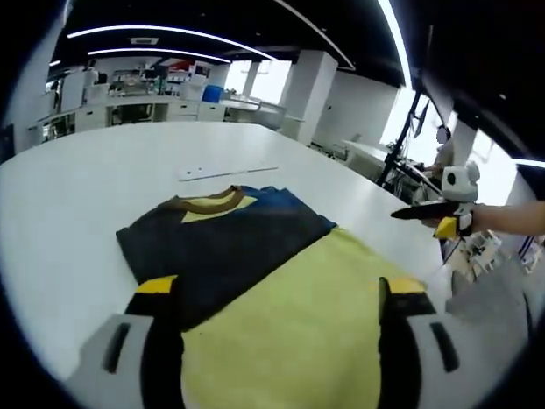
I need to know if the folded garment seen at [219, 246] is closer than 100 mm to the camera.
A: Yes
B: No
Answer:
B
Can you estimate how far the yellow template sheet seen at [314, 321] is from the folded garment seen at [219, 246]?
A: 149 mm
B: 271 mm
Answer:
A
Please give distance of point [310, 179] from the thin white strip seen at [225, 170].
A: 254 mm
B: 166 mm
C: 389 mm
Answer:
A
